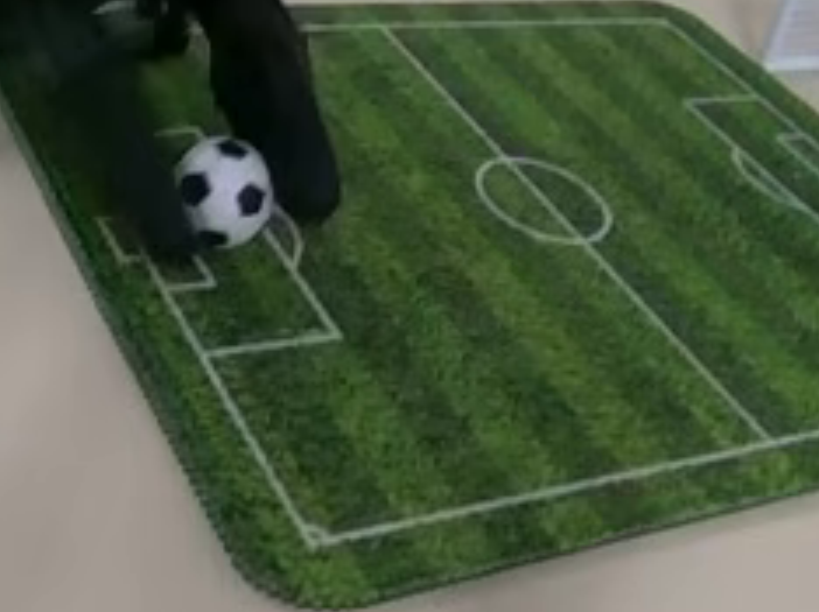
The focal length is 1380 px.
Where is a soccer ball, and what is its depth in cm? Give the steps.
Pixel: (222, 173)
Endpoints: (224, 141), (224, 246)
Span in pixels = 246 - 141 = 105 px
Physical span ~ 2.1 cm
Depth = focal length * physical span / span in pixels = 1380 * 2.1 / 105 = 27.6 cm
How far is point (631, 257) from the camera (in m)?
0.317
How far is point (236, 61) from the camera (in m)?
0.295
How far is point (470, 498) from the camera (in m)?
0.243
